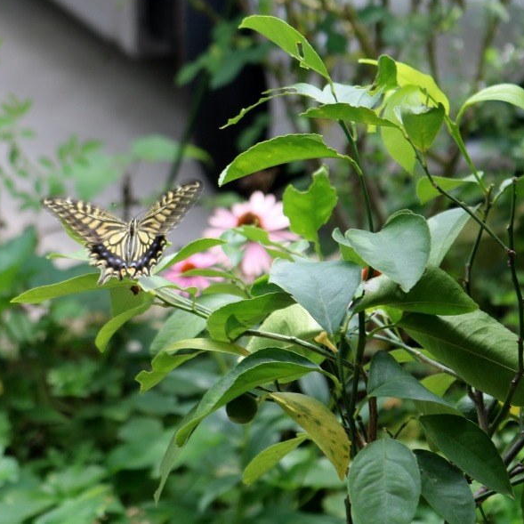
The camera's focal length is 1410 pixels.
So how far away from us is the pink flower at x=258, y=218 in this picture, in inches? About 39.3 inches.
From where the camera stands, is pixel x=496, y=278 or the butterfly closer? The butterfly.
Could you tell me how far apart the pink flower at x=258, y=218 and the green leaf at x=484, y=355 really are, in inches? About 13.5 inches.
Depth estimate for the green leaf at x=484, y=355, please. Measure in inches. About 26.7 inches.
Find the depth of pixel x=500, y=348. Measure in inches. About 26.6 inches.
Pixel x=154, y=241 is how far from the camera, in inches? About 29.4 inches.
Checking: how far is pixel x=109, y=262 from my camera right now, in inches? About 28.5 inches.
Say how far pixel x=109, y=262 is from the butterfly at x=125, y=235. Measure in inches. About 1.1 inches.
